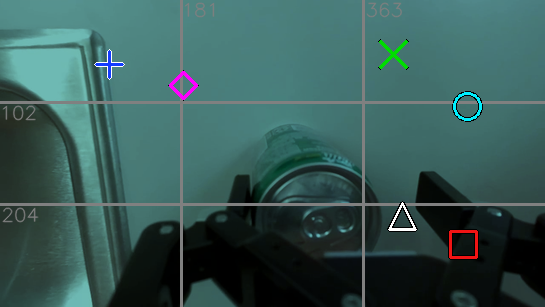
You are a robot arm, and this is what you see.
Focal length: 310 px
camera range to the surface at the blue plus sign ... 211 millimeters
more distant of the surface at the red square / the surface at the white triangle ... the surface at the white triangle
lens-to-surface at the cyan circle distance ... 235 millimeters
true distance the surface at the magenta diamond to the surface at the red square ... 188 millimeters
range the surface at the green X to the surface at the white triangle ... 126 millimeters
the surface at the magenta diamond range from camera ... 217 millimeters
